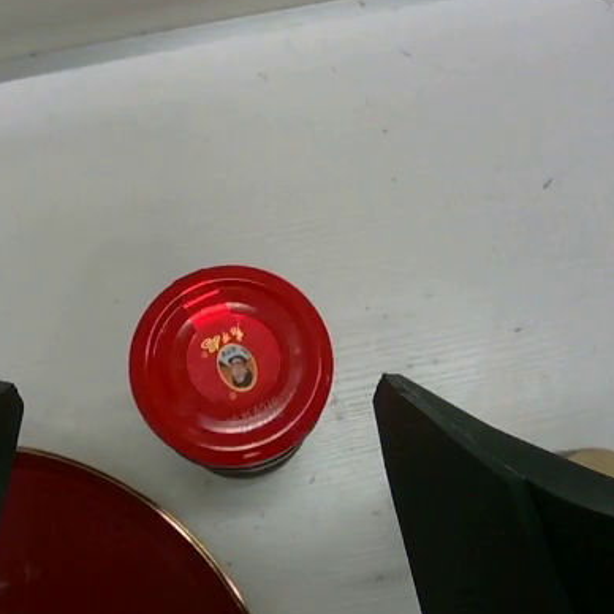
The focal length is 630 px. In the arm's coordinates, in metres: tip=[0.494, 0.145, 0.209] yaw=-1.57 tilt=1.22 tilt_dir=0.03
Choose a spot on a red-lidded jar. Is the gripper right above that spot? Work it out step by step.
Red-lidded jar: pixel (230, 366)
Where the gripper would land: (215, 427)
Offset right in the picture ≈ 0.006 m
Offset up in the picture ≈ 0.019 m
Picture right, in the arm's axes = (cos(yaw), sin(yaw)) = (cos(-1.57), sin(-1.57)) = (0.001, -1.000)
Picture up, in the arm's axes = (-sin(yaw), cos(yaw)) = (1.000, 0.001)
Move = offset right × picture right + offset up × picture up = 0.006 × (0.001, -1.000) + 0.019 × (1.000, 0.001) = (0.019, -0.006) m
Target = tip + move = (0.494, 0.145) + (0.019, -0.006) = (0.513, 0.139) m
Distance to move = √(0.019² + (-0.006)²) = 0.01992 m
Lined up (within 0.02 m)? 0.01992 < 0.02, so yes
